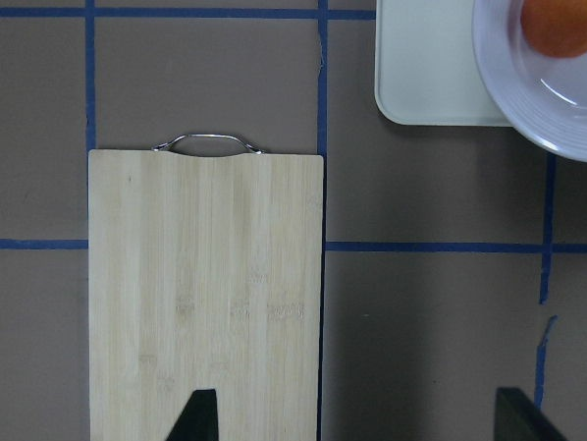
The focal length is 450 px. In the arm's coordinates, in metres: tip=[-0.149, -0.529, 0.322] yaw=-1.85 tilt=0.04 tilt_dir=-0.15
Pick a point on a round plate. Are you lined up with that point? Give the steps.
Round plate: pixel (565, 103)
Going straight down, the gripper lands at: (330, 272)
Offset right in the image: about 0.245 m
Offset up in the image: about 0.175 m
Image right, in the arm's axes = (cos(yaw), sin(yaw)) = (cos(-1.85), sin(-1.85)) = (-0.276, -0.961)
Image up, in the arm's axes = (-sin(yaw), cos(yaw)) = (0.961, -0.276)
Move = offset right * image right + offset up * image up = 0.245 * (-0.276, -0.961) + 0.175 * (0.961, -0.276) = (0.101, -0.284) m
Goal = tip + move = (-0.149, -0.529) + (0.101, -0.284) = (-0.048, -0.813) m
Distance to move = sqrt(0.101^2 + (-0.284)^2) = 0.301 m
Lined up (within 0.02 m)? 0.301 >= 0.02, so no
